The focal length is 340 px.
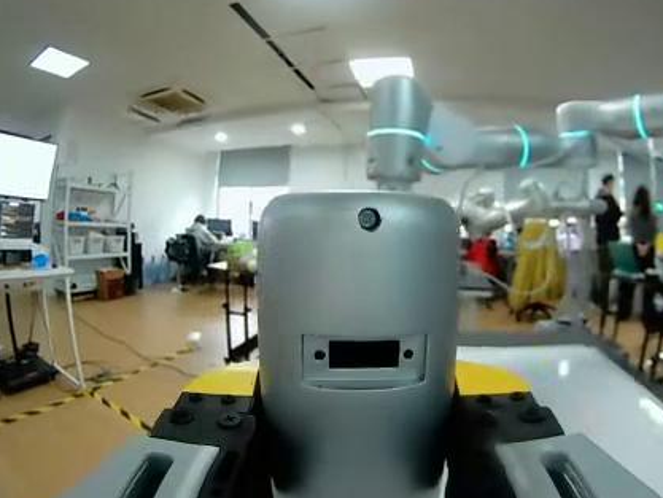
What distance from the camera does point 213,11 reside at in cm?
199.6

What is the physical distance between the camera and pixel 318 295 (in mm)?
72

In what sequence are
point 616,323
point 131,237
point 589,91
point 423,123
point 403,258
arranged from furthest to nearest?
point 131,237 > point 589,91 > point 616,323 > point 423,123 > point 403,258

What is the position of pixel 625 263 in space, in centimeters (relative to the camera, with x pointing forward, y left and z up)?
(172.0, -207.1, -16.1)

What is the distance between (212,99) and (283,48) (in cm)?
155.0

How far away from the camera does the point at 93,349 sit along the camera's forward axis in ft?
7.01

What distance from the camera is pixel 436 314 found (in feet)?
0.24

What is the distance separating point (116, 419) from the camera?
1348 mm

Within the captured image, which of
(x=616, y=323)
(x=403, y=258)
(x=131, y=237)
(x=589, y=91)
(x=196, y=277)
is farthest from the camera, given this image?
(x=196, y=277)

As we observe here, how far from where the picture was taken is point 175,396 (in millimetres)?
1748

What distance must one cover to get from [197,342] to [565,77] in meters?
4.39

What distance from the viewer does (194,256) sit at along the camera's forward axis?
16.070 ft

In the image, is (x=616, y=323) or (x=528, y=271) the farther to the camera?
(x=528, y=271)

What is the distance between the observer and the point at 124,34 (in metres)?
2.07

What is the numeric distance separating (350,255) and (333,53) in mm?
3220

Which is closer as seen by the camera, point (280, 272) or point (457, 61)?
point (280, 272)

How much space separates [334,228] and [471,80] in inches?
147.78

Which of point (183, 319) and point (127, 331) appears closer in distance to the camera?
point (127, 331)

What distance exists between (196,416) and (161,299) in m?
4.54

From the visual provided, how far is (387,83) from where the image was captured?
20.35 inches

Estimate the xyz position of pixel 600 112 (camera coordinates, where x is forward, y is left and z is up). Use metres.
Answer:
(0.514, -0.582, 0.288)

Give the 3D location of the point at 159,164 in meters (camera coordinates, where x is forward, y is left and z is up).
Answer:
(4.851, 2.819, 1.296)

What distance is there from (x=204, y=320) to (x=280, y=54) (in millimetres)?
2790
